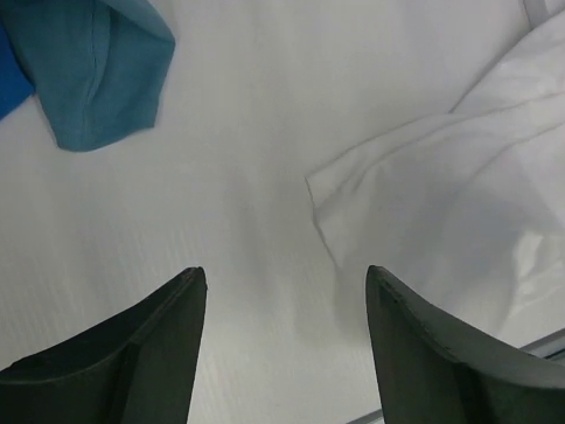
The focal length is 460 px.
Tell me which of the spot at column 538, row 214 and the spot at column 284, row 257 is more distant from the lens.
the spot at column 538, row 214
What is the distance between the camera and the spot at column 361, row 300?
327 mm
Of the spot at column 500, row 291 and the spot at column 258, row 333, which lies nearer to the camera?
the spot at column 258, row 333
Which one's further back, the spot at column 109, row 26 or the spot at column 224, row 87?
the spot at column 224, row 87
